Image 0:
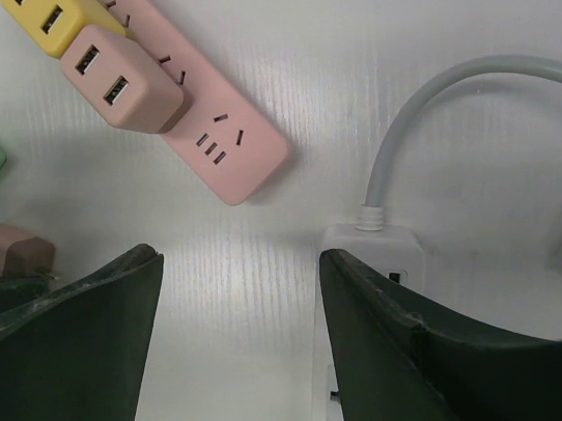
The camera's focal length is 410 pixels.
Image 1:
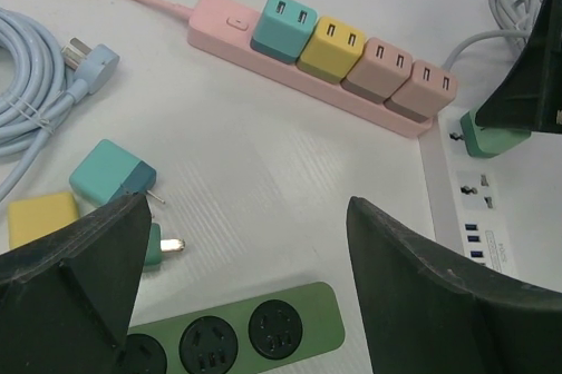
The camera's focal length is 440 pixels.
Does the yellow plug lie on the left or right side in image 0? left
